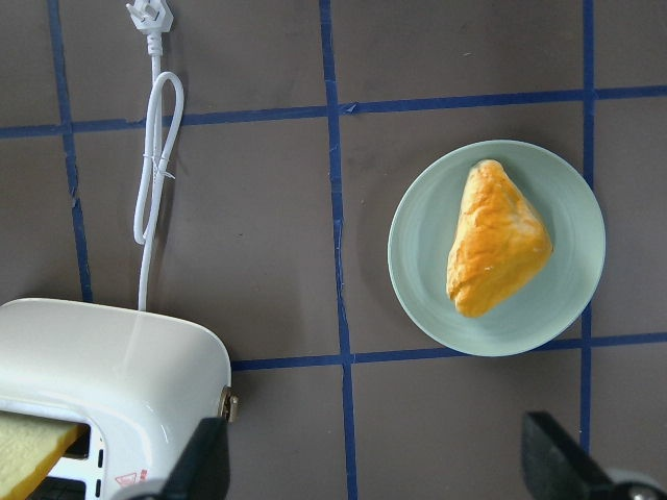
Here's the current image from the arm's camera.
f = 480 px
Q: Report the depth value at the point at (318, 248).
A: The point at (318, 248) sits about 46.0 cm away.
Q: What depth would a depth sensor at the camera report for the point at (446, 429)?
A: Around 48.5 cm.
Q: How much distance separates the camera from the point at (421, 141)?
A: It's 44.7 cm away.
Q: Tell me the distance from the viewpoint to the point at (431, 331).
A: Somewhere near 44.8 cm.
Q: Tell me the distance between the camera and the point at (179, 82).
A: It's roughly 43.3 cm from the lens.
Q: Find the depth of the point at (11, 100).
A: It's about 44.1 cm away.
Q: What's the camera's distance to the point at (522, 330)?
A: Looks like 45.7 cm.
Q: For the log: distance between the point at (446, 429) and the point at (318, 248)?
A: Straight line: 22.3 cm.
